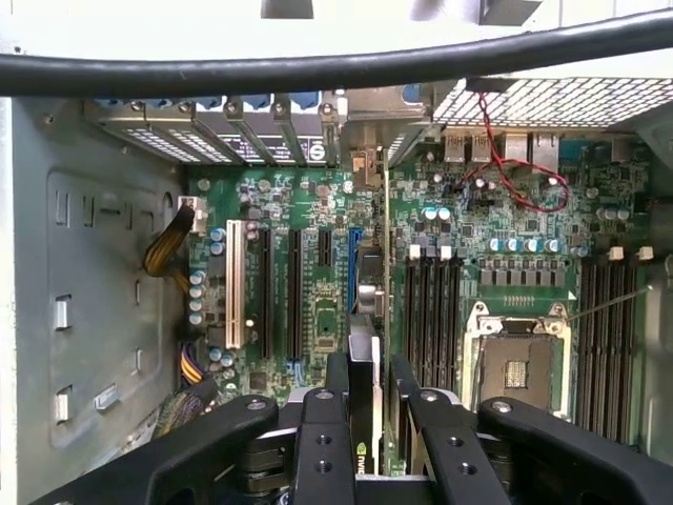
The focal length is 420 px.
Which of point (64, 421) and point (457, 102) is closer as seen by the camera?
point (64, 421)

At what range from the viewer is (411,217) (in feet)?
0.944

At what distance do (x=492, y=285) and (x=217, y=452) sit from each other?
0.795 feet

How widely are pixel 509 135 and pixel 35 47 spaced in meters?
0.241

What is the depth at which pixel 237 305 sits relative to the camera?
0.906 ft

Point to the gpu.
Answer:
(363, 315)

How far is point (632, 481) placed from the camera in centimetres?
7.4

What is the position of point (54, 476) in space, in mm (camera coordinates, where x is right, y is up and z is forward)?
(-113, -88, 164)

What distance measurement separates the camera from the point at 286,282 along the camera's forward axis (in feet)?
0.946

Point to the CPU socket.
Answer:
(522,354)

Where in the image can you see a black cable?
[315, 64]

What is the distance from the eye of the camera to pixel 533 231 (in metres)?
0.288

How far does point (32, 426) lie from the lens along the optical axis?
15.1cm

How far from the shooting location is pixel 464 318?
28.9 centimetres

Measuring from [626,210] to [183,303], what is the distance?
315 millimetres

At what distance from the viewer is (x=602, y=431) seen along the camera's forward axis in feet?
0.954

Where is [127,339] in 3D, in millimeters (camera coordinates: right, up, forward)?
(-112, -44, 222)

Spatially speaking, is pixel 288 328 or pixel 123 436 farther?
pixel 288 328

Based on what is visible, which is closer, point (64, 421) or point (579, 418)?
point (64, 421)

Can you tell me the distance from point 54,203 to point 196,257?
0.130m
